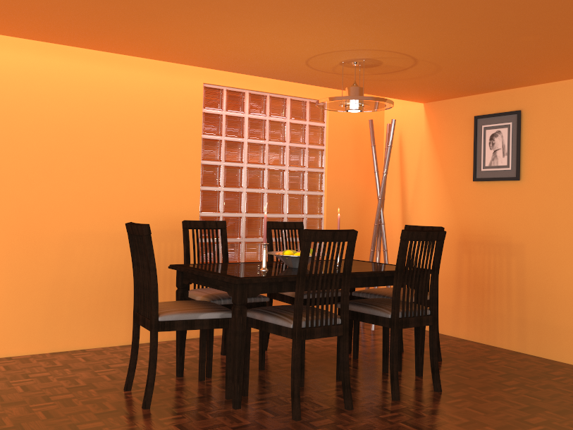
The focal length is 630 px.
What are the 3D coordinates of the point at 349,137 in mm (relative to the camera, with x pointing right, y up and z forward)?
(493, 609, 4930)

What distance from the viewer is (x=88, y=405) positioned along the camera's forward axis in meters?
2.73

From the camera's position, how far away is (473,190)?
4.41 metres

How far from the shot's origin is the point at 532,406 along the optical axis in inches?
117

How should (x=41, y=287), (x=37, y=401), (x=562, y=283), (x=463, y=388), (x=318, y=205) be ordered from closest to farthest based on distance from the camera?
(x=37, y=401) < (x=463, y=388) < (x=41, y=287) < (x=562, y=283) < (x=318, y=205)

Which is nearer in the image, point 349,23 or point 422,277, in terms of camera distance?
point 349,23

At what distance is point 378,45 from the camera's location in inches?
123

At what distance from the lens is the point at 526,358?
3943 mm

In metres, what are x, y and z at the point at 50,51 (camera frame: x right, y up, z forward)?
(-1.39, 0.96, 3.59)

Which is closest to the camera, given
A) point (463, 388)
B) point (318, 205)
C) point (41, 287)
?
point (463, 388)

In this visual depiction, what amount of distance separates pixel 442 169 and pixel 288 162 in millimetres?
1137

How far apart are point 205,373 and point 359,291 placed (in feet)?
3.40

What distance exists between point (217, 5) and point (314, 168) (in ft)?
7.63

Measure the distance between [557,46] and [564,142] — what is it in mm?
949

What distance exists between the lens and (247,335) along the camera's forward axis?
295cm

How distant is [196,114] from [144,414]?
2.13 metres

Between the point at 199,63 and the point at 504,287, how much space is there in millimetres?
2454

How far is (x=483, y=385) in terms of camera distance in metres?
3.29

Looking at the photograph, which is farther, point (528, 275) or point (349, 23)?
point (528, 275)

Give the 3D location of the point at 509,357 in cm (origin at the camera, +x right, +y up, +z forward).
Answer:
(138, -88, 396)

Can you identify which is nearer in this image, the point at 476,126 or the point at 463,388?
the point at 463,388

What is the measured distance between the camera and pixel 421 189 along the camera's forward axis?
4.80 m

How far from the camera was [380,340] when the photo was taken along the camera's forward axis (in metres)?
4.31
